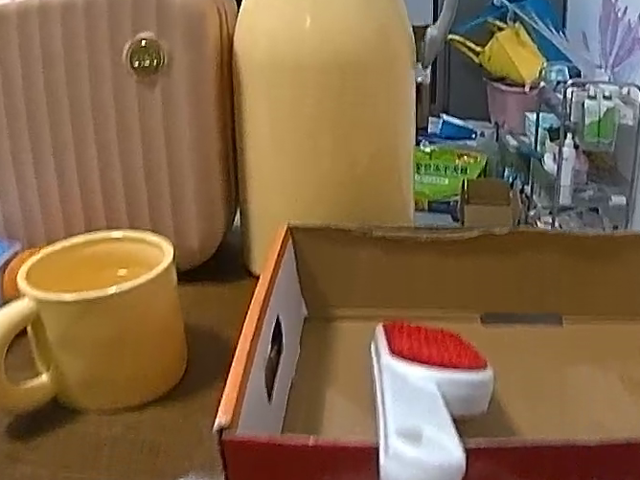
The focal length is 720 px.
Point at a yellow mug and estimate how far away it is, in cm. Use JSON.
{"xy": [98, 303], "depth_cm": 36.2}
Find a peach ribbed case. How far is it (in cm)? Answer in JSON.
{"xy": [12, 113], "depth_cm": 47.0}
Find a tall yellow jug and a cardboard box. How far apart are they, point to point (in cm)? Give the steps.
Tall yellow jug: pixel (326, 34), depth ≈ 46.2 cm
Cardboard box: pixel (603, 337), depth ≈ 46.4 cm
Difference across the image ≈ 27.8 cm
Depth difference = 46.4 - 46.2 = 0.2 cm
Straight-line distance = sqrt(difference across the image^2 + depth difference^2) = sqrt(27.8^2 + 0.2^2) = 27.8 cm
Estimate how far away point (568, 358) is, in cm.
44.2
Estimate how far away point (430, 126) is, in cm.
291.6
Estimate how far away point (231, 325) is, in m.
0.488
